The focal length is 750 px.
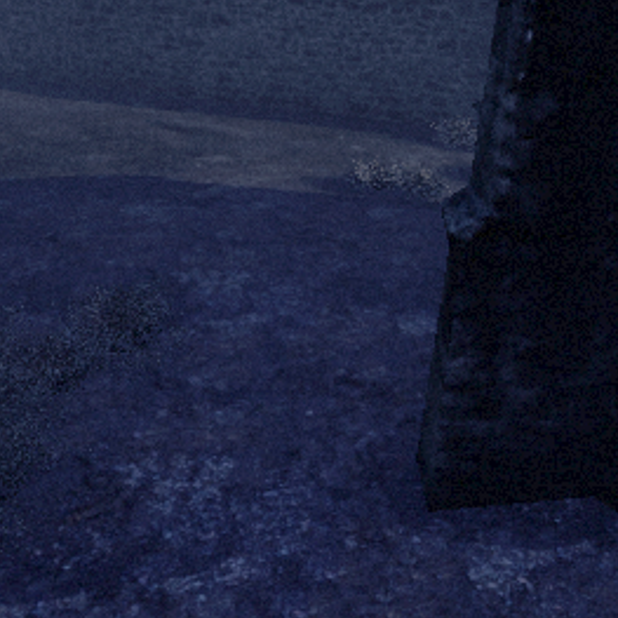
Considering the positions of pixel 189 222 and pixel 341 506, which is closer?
pixel 341 506

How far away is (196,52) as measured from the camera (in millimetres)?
16206

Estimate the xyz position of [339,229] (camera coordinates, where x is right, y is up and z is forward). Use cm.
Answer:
(49, 113, 1041)

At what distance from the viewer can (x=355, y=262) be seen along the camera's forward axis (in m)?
9.48

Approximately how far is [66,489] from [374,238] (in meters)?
5.32

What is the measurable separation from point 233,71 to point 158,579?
1283 cm

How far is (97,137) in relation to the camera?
13869mm

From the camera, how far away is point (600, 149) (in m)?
4.34

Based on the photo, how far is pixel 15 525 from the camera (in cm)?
560

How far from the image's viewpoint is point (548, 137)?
4.30 metres

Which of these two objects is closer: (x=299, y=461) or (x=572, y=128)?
(x=572, y=128)

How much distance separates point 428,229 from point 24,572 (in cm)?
670

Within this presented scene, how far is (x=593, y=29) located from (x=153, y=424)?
4659mm

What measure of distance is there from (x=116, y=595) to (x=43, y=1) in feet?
48.1

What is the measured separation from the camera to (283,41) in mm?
15573

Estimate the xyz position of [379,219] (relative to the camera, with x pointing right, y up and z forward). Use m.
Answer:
(1.07, 1.31, 10.74)

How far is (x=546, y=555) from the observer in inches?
206

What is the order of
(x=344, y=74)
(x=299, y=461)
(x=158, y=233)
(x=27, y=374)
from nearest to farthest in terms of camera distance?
(x=299, y=461) < (x=27, y=374) < (x=158, y=233) < (x=344, y=74)

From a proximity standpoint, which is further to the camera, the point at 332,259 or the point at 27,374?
the point at 332,259

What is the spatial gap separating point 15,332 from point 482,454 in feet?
14.0

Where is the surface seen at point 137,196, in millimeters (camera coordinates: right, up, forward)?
(-2314, 1673, 11368)

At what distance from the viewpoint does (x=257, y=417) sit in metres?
6.74

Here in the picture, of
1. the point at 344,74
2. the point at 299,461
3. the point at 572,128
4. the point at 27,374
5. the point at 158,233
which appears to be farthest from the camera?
the point at 344,74
